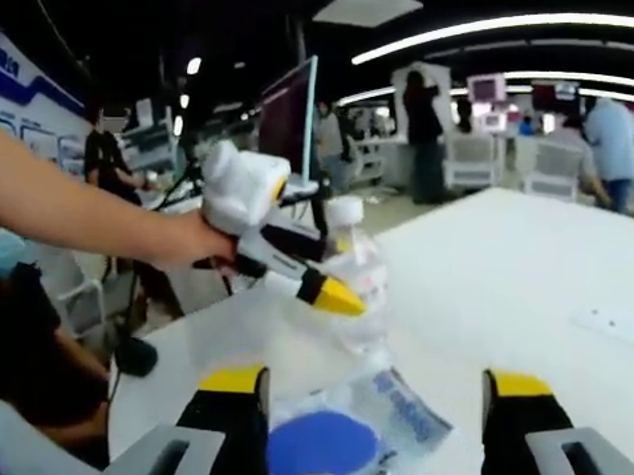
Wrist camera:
Operator: please estimate depth for pixel (580, 231)
[1] 22.8 cm [2] 43.8 cm [3] 84.3 cm
Robot: 2
Operator: camera to pixel (263, 304) longer than camera to pixel (406, 231)?
[1] Yes [2] No
Robot: 2
Operator: Let me know the depth of the blue disc at (318, 442).
[1] 19.7 cm [2] 31.2 cm [3] 49.4 cm
Robot: 1
Operator: In this photo, does pixel (552, 201) lie less than 100 cm from the point the shot was taken from?
[1] No [2] Yes
Robot: 2
Operator: Could you tell me how far apart the blue disc at (318, 442) and pixel (403, 179) really are?
[1] 351.8 cm [2] 591.7 cm [3] 209.1 cm
Robot: 1
Operator: Can you tell how far pixel (490, 182) is from the camera?
[1] 230.0 cm [2] 157.2 cm [3] 107.4 cm
Robot: 1
Operator: I want to know how far pixel (513, 248) is from the camera.
[1] 84.7 cm [2] 44.7 cm [3] 160.6 cm
Robot: 2
